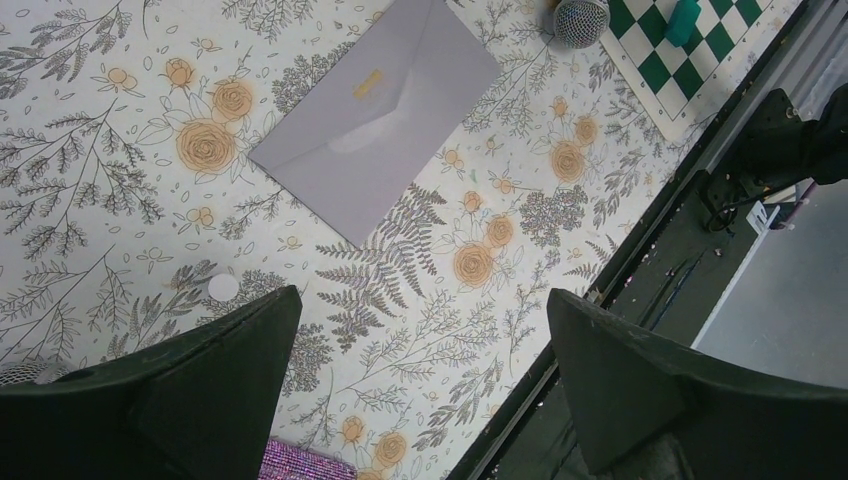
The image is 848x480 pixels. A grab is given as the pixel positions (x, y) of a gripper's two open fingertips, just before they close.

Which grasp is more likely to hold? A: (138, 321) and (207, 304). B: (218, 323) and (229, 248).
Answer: B

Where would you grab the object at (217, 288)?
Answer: [[195, 285], [253, 286]]

